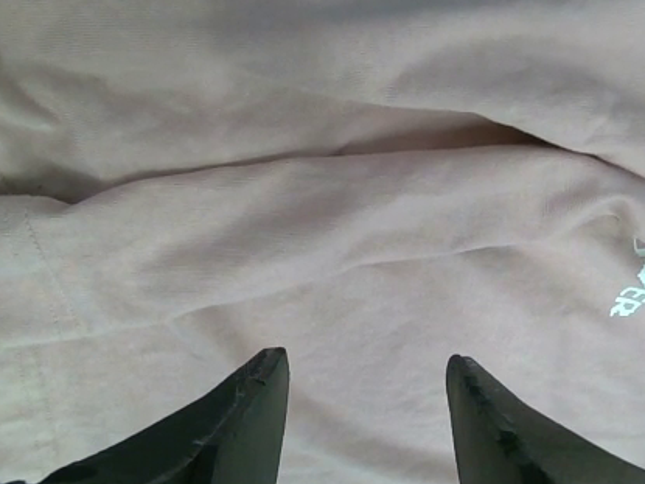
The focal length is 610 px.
Query: To get my fingers lined up with the cloth @ [167, 170], which way and how far do I move sideways? Reply in plain English.
Result: It comes to 2.6 in to the left.
Query: How far ahead of the fingertips is the cloth @ [167, 170], measured along the gripper's pointing direction? Reply in plain English.
Result: Roughly 2.8 in.
